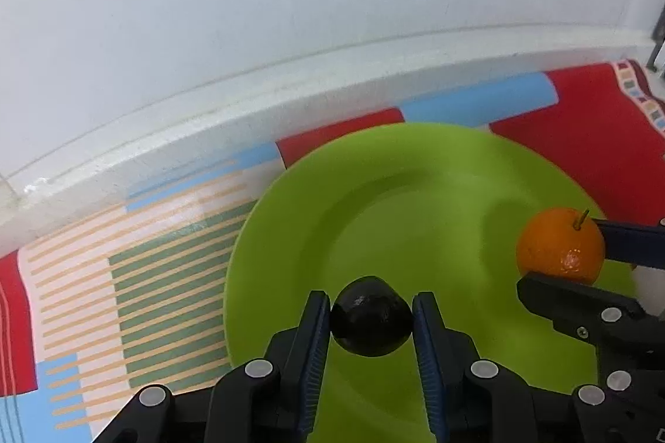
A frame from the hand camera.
- For the green plate at pixel <419, 206> to reach the dark purple fruit at pixel <369, 321>, which vertical direction in the image does it need to move?
A. down
B. up
- A
- Would the dark purple fruit at pixel <369, 321> turn out too wide for fingers spreading to 6 cm?
A. No
B. Yes
- A
- To reach where the green plate at pixel <419, 206> sits, must the dark purple fruit at pixel <369, 321> move closer to the camera or farther from the camera?
A. closer
B. farther
- B
